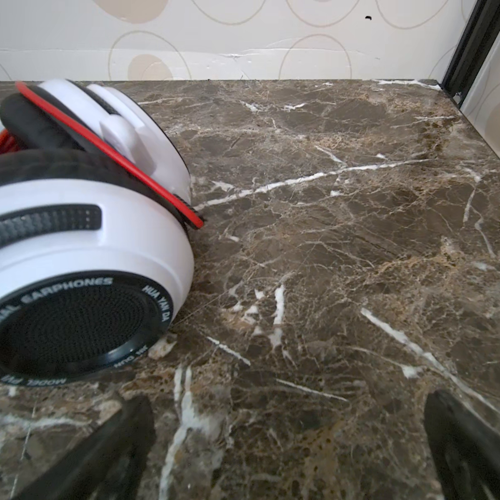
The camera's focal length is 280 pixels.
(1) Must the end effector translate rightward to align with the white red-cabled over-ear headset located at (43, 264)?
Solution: nope
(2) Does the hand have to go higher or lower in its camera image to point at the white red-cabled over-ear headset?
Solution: up
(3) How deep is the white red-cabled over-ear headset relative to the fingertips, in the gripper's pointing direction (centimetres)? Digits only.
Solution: 1.8
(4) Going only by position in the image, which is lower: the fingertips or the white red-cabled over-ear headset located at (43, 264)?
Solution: the fingertips
